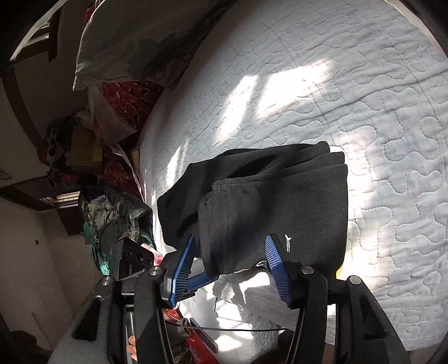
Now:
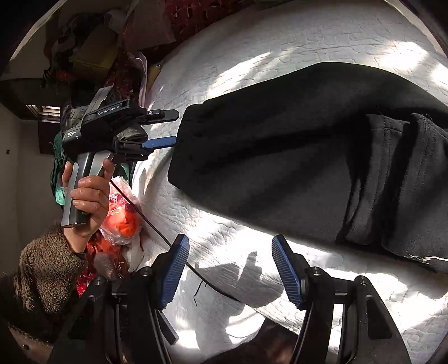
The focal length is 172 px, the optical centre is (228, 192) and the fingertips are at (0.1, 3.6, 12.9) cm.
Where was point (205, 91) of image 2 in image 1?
[165, 180]
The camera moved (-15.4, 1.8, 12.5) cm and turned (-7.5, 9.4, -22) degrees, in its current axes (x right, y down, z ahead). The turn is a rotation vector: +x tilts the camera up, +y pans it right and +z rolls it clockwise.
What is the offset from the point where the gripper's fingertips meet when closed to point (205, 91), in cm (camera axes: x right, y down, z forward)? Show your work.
Same point in image 1: (165, 180)
Lens distortion: significant, but it mostly cancels in the depth
Without the rotation = (165, 180) rotated by (7.5, -9.4, 22) degrees = (144, 125)
Disparity in x = 144 - 205 = -61 px
Pixels from centre = 144 - 228 = -84 px
Depth = (focal length * move right - pixels from centre * move ahead) / disparity = (172 * (-15.4) - (-84) * 12.5) / (-61) = (-2648.8 - (-1050)) / (-61) = -1598.8 / (-61) = 26.2 cm
Right of the camera ≈ -3.9 cm
Down from the camera ≈ -17.7 cm
Offset = (right, down, depth) - fingertips = (-3.9, -17.7, 26.2) - (0.1, 3.6, 12.9) = (-4.0, -21.3, 13.3) cm
Would the fingertips close on that exact spot? no
